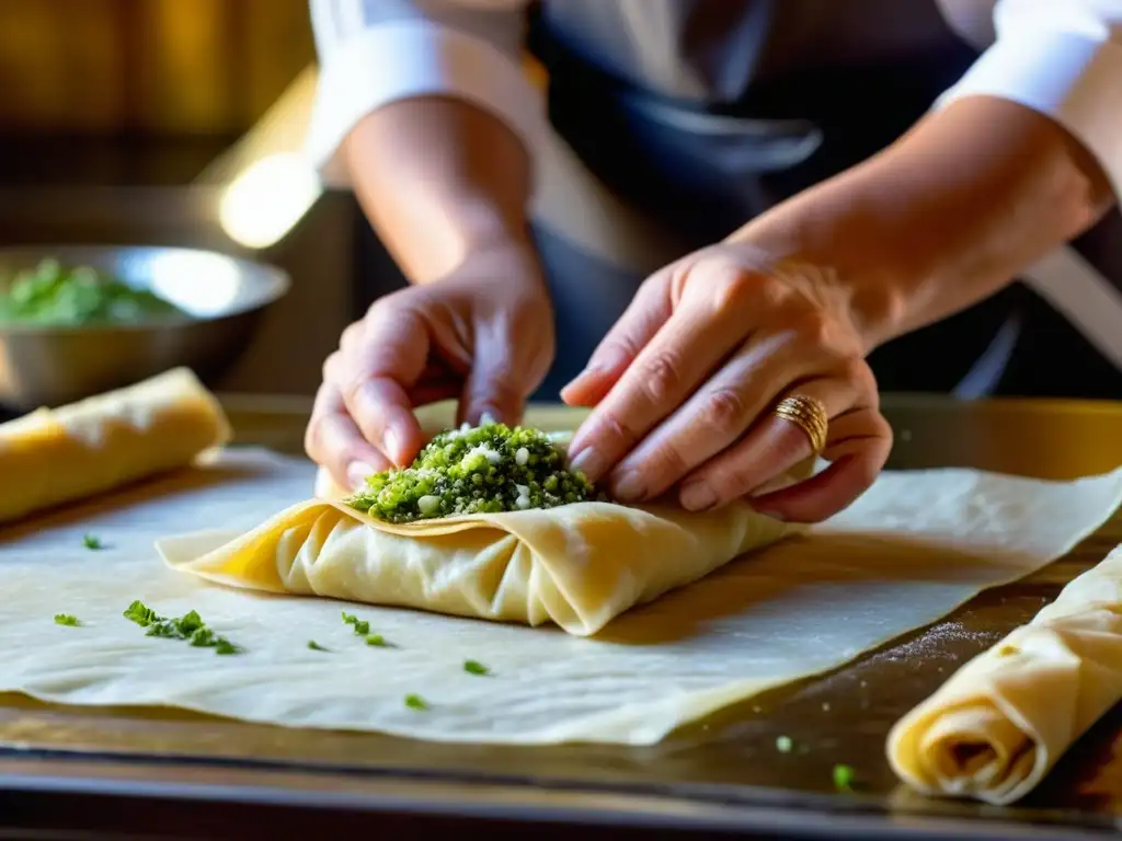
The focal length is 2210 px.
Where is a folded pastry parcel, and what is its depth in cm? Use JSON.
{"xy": [480, 557], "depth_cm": 57.7}
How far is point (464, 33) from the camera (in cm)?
82.1
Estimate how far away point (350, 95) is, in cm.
80.5
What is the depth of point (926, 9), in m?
0.79
